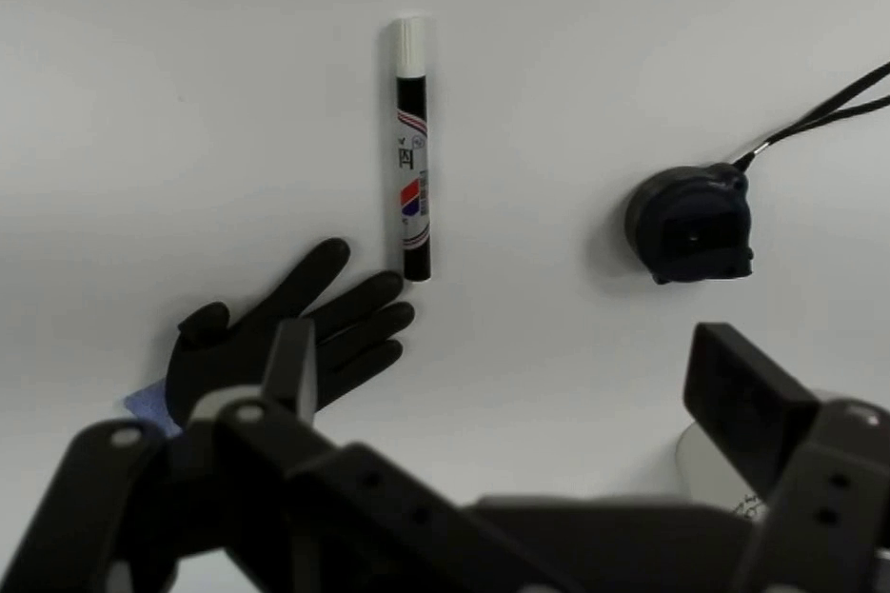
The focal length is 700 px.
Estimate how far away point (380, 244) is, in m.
0.409
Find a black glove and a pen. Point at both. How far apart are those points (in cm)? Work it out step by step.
Black glove: pixel (221, 353), depth ~ 41.9 cm
Pen: pixel (411, 34), depth ~ 34.8 cm
Difference in the image plane ~ 20.1 cm
Depth difference = 41.9 - 34.8 = 7.1 cm
Straight-line distance = sqrt(difference in the image plane**2 + depth difference**2) = sqrt(20.1**2 + 7.1**2) = 21.3 cm
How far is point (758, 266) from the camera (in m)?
0.414
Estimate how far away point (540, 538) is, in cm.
9.0
